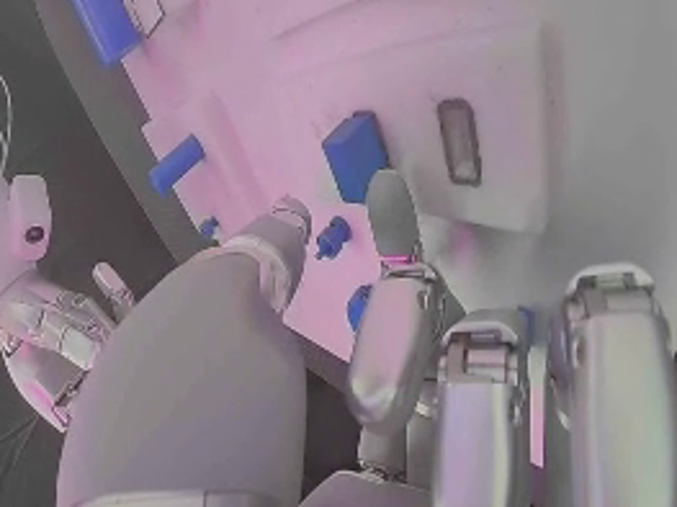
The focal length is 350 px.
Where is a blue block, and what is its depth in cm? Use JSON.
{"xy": [356, 147], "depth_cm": 11.3}
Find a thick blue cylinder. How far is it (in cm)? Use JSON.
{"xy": [189, 153], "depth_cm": 20.8}
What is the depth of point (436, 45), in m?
0.09
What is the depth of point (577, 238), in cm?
9.9
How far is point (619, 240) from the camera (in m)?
0.09
